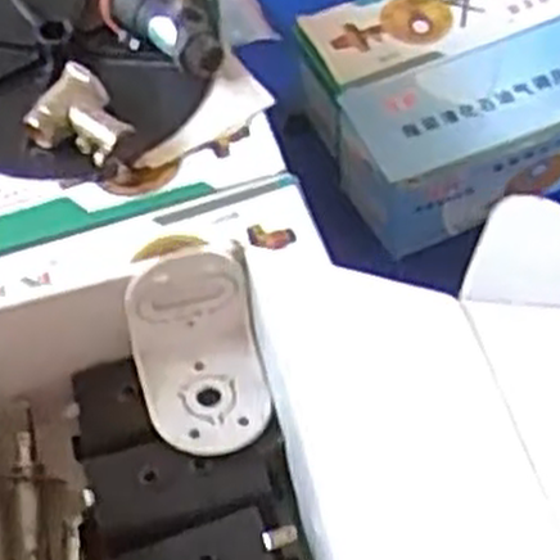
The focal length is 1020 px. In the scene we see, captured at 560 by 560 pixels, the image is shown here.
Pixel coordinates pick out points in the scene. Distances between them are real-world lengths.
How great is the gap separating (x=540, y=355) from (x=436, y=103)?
22.2 centimetres

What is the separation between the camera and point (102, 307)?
1.300 feet

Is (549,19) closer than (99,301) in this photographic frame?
No

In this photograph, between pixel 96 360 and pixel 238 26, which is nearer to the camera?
pixel 96 360

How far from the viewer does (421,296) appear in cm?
45.5

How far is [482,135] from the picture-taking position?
647 millimetres

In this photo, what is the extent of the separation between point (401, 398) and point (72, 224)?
0.613ft

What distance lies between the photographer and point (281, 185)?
1.721 ft

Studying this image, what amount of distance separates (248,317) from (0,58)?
0.260m

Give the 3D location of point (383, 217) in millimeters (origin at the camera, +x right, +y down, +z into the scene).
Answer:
(68, -40, 677)

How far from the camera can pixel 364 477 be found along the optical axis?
0.494 metres

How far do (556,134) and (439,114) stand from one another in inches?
2.94

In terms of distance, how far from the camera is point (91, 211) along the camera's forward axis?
1.737 feet

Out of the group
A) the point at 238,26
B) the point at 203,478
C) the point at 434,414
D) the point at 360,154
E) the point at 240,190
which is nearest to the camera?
the point at 203,478

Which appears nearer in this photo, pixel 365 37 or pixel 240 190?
pixel 240 190

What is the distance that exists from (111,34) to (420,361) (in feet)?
0.871

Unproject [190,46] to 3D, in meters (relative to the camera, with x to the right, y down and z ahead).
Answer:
(-0.047, -0.123, 0.556)

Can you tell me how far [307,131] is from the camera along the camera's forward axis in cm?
76.4

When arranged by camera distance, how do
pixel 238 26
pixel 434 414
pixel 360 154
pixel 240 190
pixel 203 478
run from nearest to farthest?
pixel 203 478 < pixel 434 414 < pixel 240 190 < pixel 360 154 < pixel 238 26

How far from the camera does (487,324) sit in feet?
1.574

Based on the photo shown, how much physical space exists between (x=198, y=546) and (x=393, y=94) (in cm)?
38.0

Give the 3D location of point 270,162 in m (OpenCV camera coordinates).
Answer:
(-0.005, -0.061, 0.539)

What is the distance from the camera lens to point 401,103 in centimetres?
66.1
